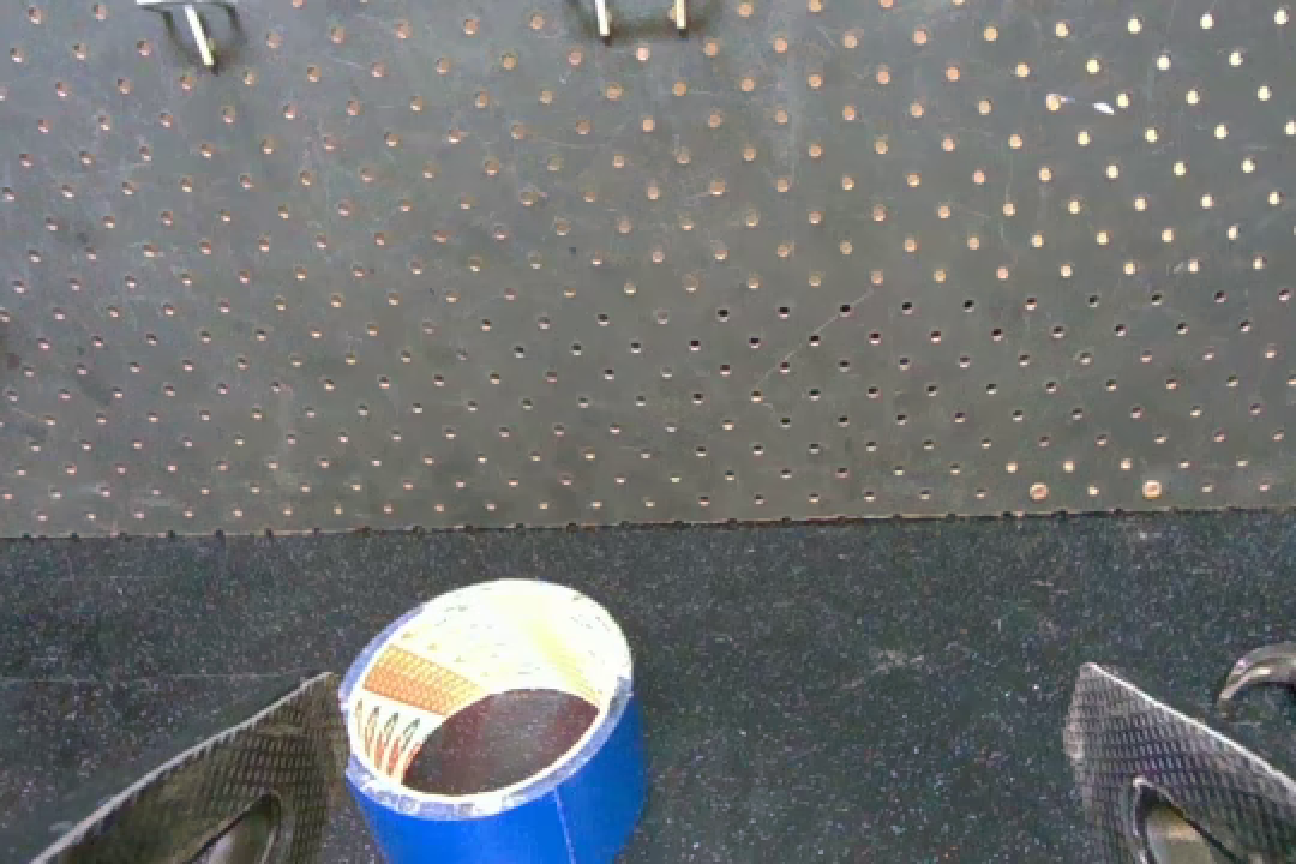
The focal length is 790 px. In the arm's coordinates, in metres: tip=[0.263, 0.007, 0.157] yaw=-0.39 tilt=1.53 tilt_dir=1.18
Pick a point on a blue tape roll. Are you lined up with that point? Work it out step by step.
Blue tape roll: at (493, 723)
Spot straight below the gripper: below the image
Offset right in the image ≈ -0.088 m
Offset up in the image ≈ 0.120 m
Image right, in the arm's axes = (cos(yaw), sin(yaw)) = (cos(-0.39), sin(-0.39)) = (0.925, -0.380)
Image up, in the arm's axes = (-sin(yaw), cos(yaw)) = (0.380, 0.925)
Move = offset right × image right + offset up × image up = -0.088 × (0.925, -0.380) + 0.120 × (0.380, 0.925) = (-0.036, 0.144) m
Target = tip + move = (0.263, 0.007) + (-0.036, 0.144) = (0.227, 0.151) m
Distance to move = √((-0.036)² + 0.144²) = 0.148 m
Lined up (within 0.02 m)? 0.148 ≥ 0.02, so no
